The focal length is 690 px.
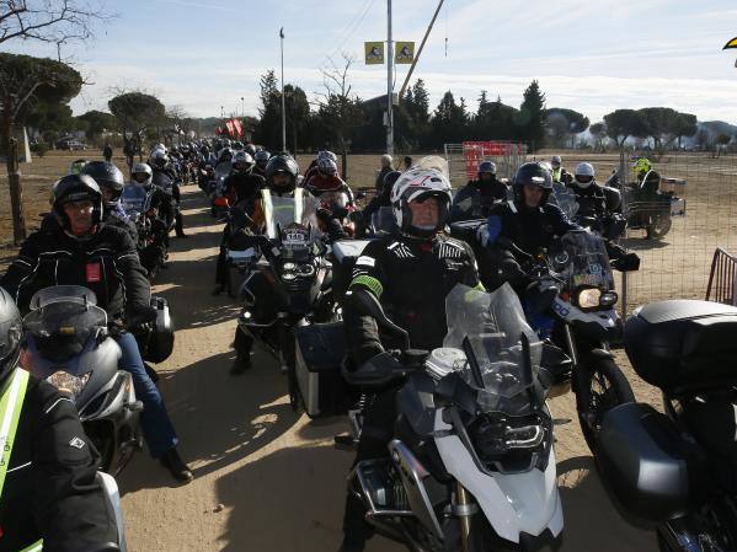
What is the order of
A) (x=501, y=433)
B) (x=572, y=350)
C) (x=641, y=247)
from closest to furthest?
1. (x=501, y=433)
2. (x=572, y=350)
3. (x=641, y=247)

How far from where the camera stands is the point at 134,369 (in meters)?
4.63

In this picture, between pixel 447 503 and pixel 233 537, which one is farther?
pixel 233 537

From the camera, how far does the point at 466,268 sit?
13.4ft

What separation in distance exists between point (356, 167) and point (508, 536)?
122 ft

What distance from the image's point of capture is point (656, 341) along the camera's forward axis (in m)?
3.09

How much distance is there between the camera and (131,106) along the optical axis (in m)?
53.8

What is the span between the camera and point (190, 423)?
5945mm

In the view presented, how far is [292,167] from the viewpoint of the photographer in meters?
7.64

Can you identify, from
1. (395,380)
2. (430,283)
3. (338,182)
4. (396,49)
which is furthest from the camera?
(396,49)

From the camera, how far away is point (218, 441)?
558cm

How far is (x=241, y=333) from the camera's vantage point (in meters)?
7.16

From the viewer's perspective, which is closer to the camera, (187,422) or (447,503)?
(447,503)

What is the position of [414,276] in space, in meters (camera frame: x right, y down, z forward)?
(0.26, 0.00, 4.01)

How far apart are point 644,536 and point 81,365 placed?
351cm

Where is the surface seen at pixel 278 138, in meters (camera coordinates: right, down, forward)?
(-7.13, -10.95, 55.00)

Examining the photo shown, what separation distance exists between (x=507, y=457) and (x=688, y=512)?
84cm

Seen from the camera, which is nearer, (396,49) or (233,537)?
(233,537)

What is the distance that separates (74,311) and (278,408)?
2551 millimetres

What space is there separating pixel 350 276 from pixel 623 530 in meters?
2.37

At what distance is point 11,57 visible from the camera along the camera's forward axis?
32750mm

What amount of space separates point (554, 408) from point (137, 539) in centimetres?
361

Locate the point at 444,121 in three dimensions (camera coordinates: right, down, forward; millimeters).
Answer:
(6765, -13739, 61264)
